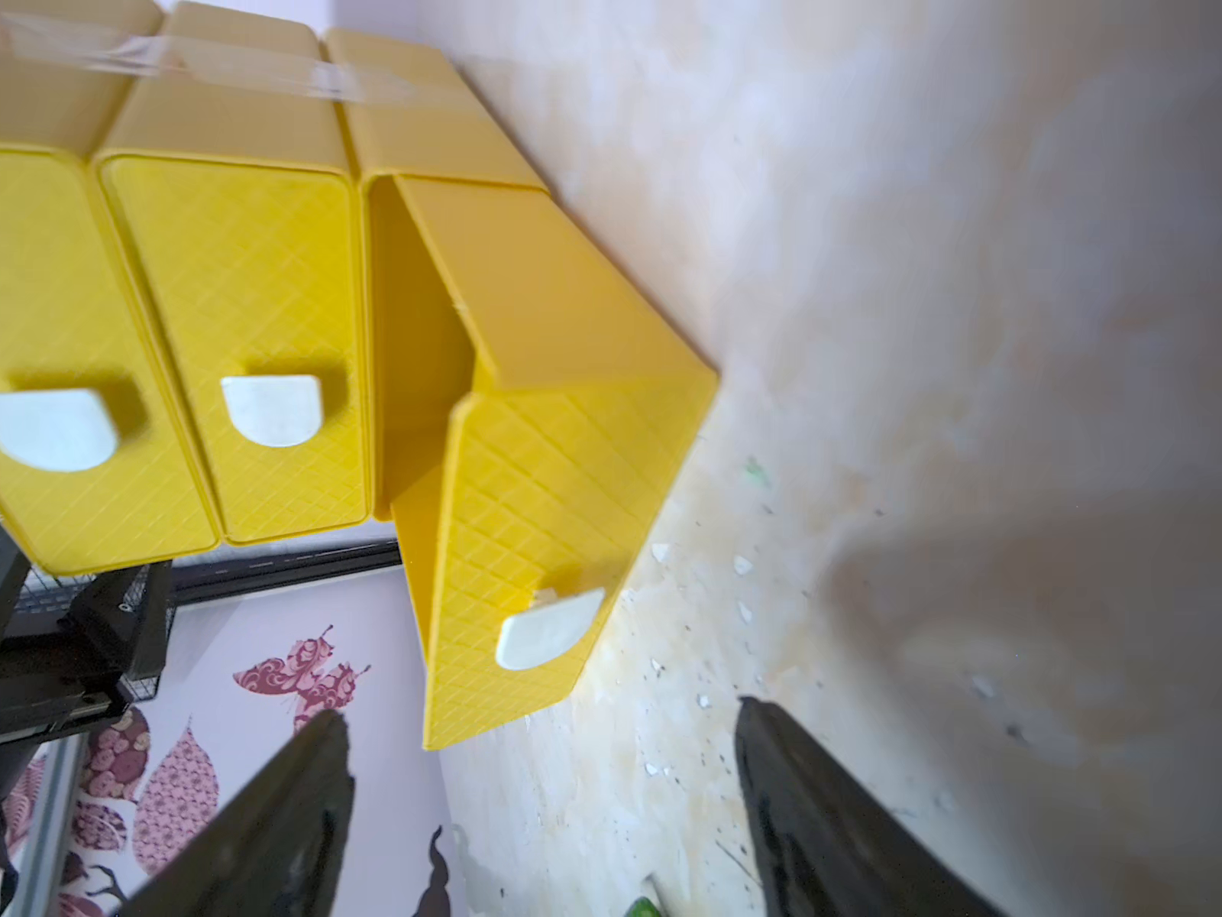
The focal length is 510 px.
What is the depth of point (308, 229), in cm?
18.0
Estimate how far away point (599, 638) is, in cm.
21.3
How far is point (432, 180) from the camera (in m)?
0.178
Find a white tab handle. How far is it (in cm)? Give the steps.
Pixel: (549, 636)
Edges: (502, 668), (580, 592)
Size in the image = √((580 - 502)² + (668 - 592)²) = 109 px
Real size ≈ 3.8 cm
Depth = focal length · real size / size in the image = 510 · 3.8 / 109 = 17.8 cm
